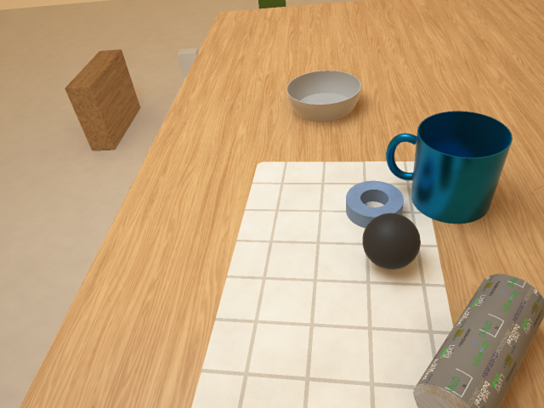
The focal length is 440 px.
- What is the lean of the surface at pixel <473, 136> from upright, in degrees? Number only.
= 2
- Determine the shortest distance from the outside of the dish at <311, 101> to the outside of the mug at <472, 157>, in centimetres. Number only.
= 16.3
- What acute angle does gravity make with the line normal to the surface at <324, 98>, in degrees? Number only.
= 0
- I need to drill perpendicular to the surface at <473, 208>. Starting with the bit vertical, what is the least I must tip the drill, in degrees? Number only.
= 88
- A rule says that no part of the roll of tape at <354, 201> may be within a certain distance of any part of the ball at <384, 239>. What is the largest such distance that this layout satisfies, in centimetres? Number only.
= 1.9
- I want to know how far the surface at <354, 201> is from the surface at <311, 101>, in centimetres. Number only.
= 28.6
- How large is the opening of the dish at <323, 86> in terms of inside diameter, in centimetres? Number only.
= 11.6
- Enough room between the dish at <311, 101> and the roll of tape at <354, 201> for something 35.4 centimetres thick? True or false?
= false
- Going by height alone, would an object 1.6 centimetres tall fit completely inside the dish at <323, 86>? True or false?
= true
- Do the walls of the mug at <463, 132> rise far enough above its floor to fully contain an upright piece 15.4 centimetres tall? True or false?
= false
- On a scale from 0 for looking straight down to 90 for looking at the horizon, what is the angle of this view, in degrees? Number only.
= 50
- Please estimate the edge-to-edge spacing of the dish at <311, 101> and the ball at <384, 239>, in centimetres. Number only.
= 25.4
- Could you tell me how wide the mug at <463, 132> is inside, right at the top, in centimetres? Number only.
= 9.1
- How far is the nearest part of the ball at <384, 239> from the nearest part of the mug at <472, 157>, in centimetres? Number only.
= 5.4
